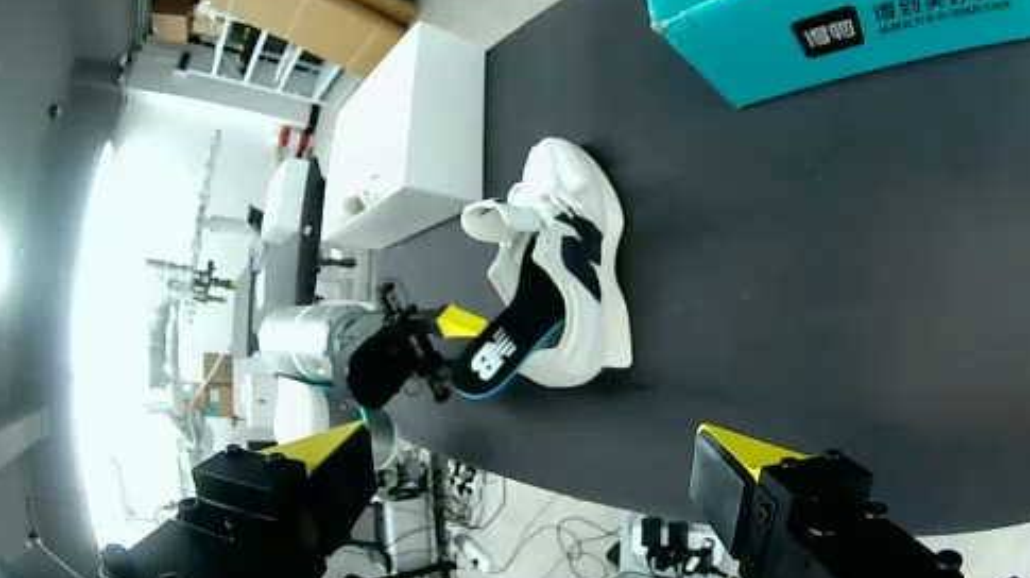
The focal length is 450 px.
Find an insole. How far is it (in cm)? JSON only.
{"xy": [525, 326], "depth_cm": 41.0}
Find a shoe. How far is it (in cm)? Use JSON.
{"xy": [563, 213], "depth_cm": 46.0}
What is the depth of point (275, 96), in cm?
445.4
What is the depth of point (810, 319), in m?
0.334
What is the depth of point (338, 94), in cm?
435.8
